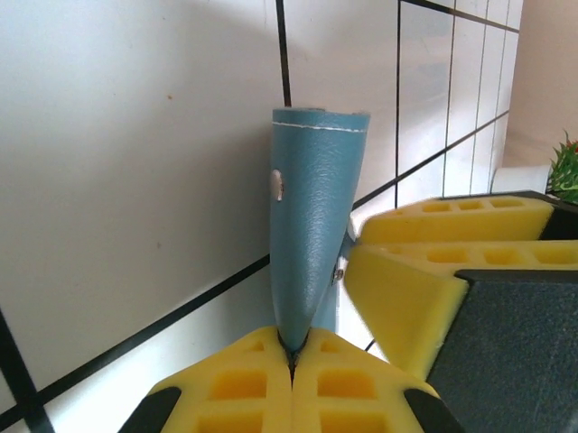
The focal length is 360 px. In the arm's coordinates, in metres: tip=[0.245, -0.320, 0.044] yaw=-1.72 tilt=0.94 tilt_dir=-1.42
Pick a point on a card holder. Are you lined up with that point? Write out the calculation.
Card holder: at (312, 216)
Where the gripper would land if it went straight down: (205, 310)
Error right in the picture ~ -0.006 m, ignoring height (the point only appears right of the landing spot because of the viewpoint)
Error up in the picture ~ 0.039 m
Picture right, in the arm's axes = (cos(yaw), sin(yaw)) = (cos(-1.72), sin(-1.72)) = (-0.149, -0.989)
Picture up, in the arm's axes = (-sin(yaw), cos(yaw)) = (0.989, -0.149)
Move = error right * picture right + error up * picture up = -0.006 * (-0.149, -0.989) + 0.039 * (0.989, -0.149) = (0.039, 0.000) m
Target = tip + move = (0.245, -0.320) + (0.039, 0.000) = (0.284, -0.320) m
Distance to move = sqrt(0.039**2 + 0.000**2) = 0.039 m
Lined up (within 0.02 m)? 0.039 >= 0.02, so no
